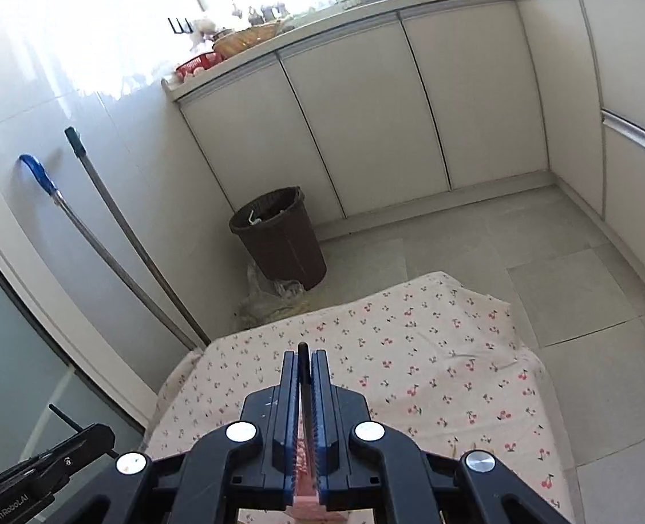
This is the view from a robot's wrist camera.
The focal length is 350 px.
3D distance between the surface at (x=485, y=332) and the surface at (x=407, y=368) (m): 0.14
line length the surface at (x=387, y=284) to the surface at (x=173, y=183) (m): 0.73
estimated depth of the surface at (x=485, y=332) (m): 0.49
